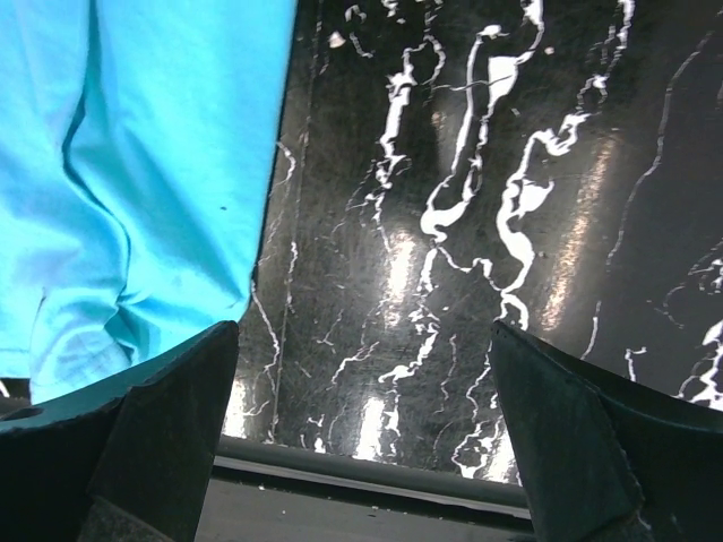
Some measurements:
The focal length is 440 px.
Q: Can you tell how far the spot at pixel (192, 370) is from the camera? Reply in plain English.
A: It's roughly 0.112 m from the lens.
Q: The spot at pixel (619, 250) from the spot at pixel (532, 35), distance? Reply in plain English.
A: Looks like 0.120 m.
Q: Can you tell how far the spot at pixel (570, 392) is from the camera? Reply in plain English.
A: I'd say 0.090 m.
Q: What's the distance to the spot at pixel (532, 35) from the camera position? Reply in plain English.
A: The camera is 0.201 m from the spot at pixel (532, 35).
